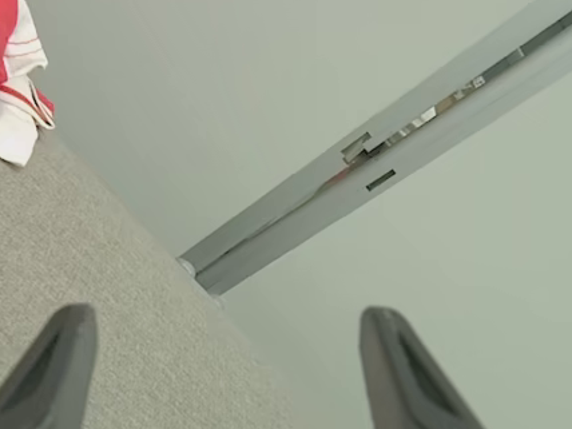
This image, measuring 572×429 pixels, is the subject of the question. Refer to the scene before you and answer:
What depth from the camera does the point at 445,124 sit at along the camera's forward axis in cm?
73.2

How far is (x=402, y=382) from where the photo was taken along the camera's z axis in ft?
0.29

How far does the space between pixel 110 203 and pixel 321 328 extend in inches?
18.17

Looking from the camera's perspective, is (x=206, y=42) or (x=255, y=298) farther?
(x=255, y=298)

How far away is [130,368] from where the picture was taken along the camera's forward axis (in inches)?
12.69

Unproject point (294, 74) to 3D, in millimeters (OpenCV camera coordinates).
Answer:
(8, -143, 698)

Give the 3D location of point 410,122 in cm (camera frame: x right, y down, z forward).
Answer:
(13.1, -9.6, 73.0)

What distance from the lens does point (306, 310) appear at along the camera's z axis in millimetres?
828

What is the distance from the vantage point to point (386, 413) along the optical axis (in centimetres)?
8.9

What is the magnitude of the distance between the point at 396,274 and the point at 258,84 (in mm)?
285

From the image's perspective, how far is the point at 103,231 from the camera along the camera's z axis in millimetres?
394

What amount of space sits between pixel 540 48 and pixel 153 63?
39.0cm

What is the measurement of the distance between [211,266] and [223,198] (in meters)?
0.10

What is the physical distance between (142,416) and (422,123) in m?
0.52

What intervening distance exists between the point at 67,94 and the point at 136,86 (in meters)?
0.08

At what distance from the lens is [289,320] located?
0.83 metres

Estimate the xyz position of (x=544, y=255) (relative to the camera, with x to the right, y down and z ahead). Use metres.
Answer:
(0.303, 0.051, 0.805)

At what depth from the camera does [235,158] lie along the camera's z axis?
0.73 metres

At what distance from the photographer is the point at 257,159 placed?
2.417 ft
